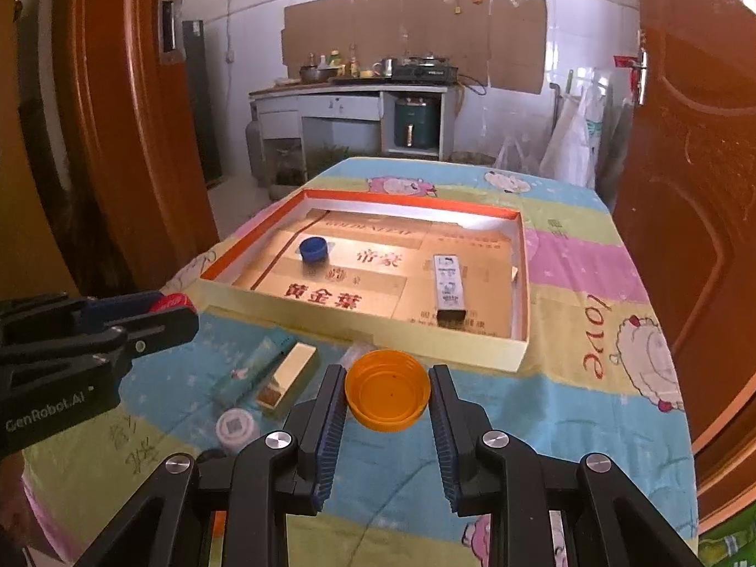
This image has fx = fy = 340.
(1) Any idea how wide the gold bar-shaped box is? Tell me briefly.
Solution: 2.6cm wide.
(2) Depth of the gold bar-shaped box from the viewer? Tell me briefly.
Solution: Maybe 23.1cm.
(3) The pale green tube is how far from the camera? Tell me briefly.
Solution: Maybe 24.0cm.
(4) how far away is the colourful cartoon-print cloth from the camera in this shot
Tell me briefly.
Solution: Estimated at 22.1cm.
